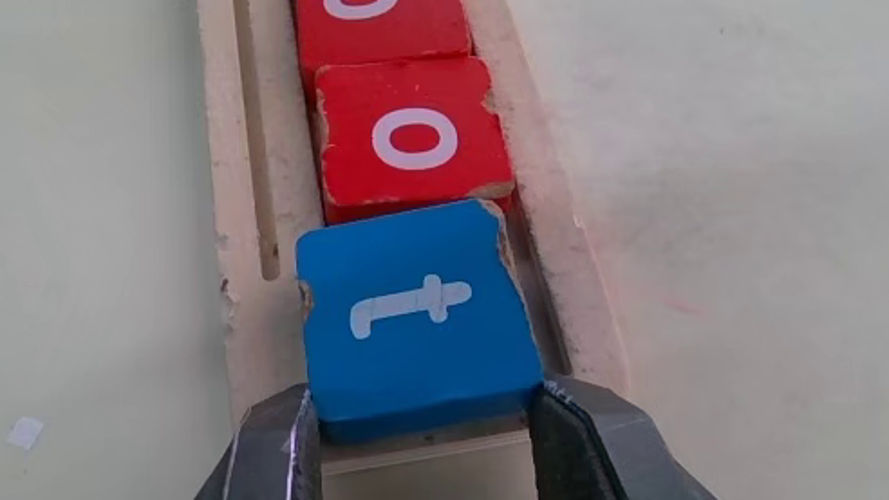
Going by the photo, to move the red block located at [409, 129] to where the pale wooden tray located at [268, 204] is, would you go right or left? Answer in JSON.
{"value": "left"}
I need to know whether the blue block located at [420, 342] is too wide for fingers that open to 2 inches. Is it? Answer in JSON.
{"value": false}
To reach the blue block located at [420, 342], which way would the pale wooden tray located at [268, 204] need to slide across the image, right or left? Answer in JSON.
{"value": "right"}
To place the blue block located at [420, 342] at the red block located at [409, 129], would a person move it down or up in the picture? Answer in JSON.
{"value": "up"}
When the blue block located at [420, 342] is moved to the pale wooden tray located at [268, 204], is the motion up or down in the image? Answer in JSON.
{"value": "up"}
